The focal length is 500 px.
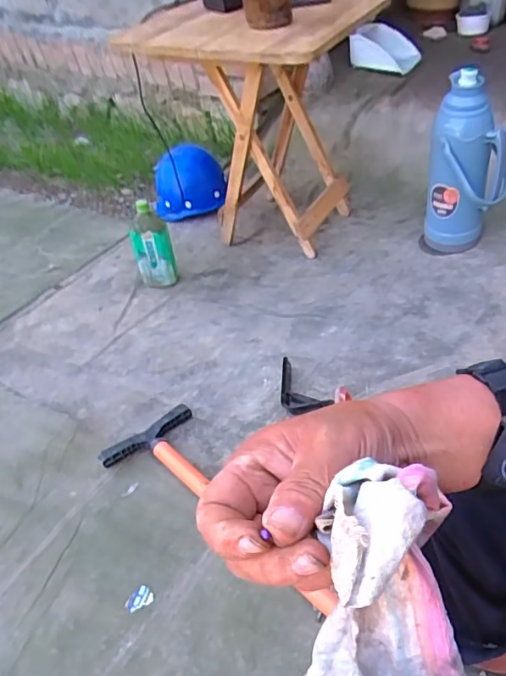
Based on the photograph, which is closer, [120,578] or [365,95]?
[120,578]

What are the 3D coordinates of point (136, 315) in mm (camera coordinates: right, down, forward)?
(-288, -33, 1420)

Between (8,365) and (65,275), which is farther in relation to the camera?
(65,275)

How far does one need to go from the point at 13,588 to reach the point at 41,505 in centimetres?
17.3

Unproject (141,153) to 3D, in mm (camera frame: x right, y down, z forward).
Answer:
(-379, -628, 2175)

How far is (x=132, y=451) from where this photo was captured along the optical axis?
102.9 cm

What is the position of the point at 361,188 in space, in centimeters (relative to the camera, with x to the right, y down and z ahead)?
(38.6, -47.8, 182.8)

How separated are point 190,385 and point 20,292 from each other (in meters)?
0.658

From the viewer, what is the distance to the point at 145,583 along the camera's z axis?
80.0cm

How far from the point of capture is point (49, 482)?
1036mm

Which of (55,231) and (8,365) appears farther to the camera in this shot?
(55,231)

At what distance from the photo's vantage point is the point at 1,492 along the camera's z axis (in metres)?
1.015

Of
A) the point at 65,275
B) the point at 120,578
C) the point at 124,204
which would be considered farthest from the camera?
the point at 124,204

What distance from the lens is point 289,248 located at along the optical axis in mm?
1560

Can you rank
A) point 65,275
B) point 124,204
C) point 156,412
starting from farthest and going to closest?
point 124,204 > point 65,275 > point 156,412

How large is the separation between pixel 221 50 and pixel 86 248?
2.402 feet

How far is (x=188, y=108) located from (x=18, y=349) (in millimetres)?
1344

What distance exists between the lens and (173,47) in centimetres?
126.2

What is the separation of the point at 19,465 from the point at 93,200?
1.177 meters

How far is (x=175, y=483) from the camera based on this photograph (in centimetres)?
96.5

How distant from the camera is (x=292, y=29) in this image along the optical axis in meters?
1.271

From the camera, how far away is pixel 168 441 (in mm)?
1035

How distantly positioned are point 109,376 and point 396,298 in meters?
0.727
